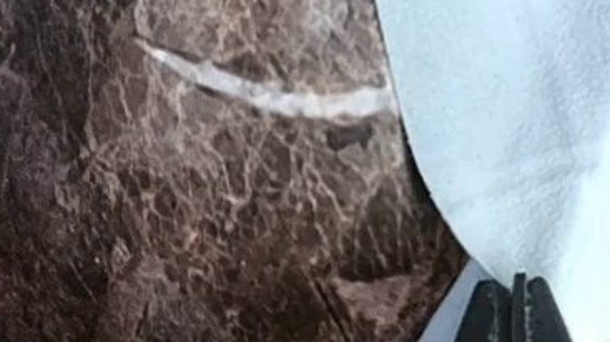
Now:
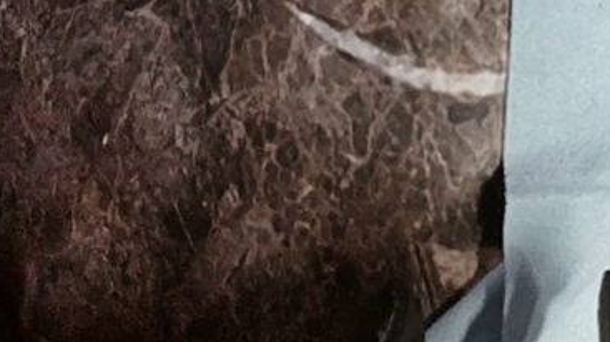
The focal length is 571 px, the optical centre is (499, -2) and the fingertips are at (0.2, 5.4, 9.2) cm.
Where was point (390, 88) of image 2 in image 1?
[259, 119]
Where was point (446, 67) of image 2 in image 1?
[318, 89]
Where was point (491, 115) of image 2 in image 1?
[376, 135]
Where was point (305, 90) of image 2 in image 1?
[170, 133]
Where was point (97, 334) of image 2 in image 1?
out of view
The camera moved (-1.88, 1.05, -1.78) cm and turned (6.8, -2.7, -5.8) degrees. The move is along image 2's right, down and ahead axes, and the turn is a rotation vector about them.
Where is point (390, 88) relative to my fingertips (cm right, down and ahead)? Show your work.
Match in image 1: (259, 119)
Lens distortion: too large to triangulate
Depth: about 10.9 cm
Right of the camera = (x - centre x) * depth / focal length = (390 - 499) * 10.9 / 571 = -2.1 cm
Down from the camera = (y - centre y) * depth / focal length = (88 - (-2)) * 10.9 / 571 = 1.7 cm
From the fingertips = (right, down, depth) - fingertips = (-2.1, 1.7, 10.9) - (0.2, 5.4, 9.2) = (-2.3, -3.7, 1.7) cm
Is that point where the fingertips would close? no
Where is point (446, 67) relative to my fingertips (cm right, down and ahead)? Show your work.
Match in image 1: (318, 89)
Lens distortion: small
Without the rotation = (318, 89) rotated by (-6.8, 2.7, 5.8) degrees = (331, 140)
Parallax in x = 331 - 446 = -115 px
Pixels from centre = 331 - 499 = -168 px
Depth = (focal length * move right - pixels from centre * move ahead) / parallax = (571 * (-1.88) - (-168) * (-1.78)) / (-115) = (-1073.48 - 299.04) / (-115) = -1372.52 / (-115) = 11.9 cm
Right of the camera = (x - centre x) * depth / focal length = (446 - 499) * 11.9 / 571 = -1.1 cm
Down from the camera = (y - centre y) * depth / focal length = (67 - (-2)) * 11.9 / 571 = 1.4 cm
From the fingertips = (right, down, depth) - fingertips = (-1.1, 1.4, 11.9) - (0.2, 5.4, 9.2) = (-1.3, -4.0, 2.7) cm
Is that point where the fingertips would close? no
